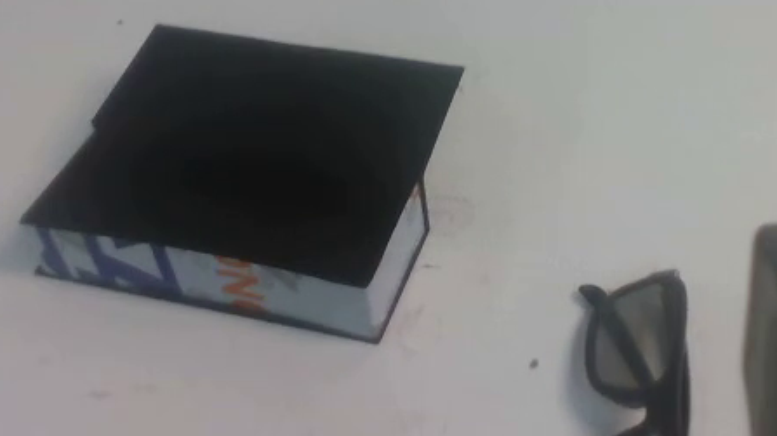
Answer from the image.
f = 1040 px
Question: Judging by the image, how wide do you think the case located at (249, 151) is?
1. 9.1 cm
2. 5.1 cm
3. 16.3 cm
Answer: 3

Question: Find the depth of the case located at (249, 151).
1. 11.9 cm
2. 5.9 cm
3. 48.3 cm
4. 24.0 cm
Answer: 3

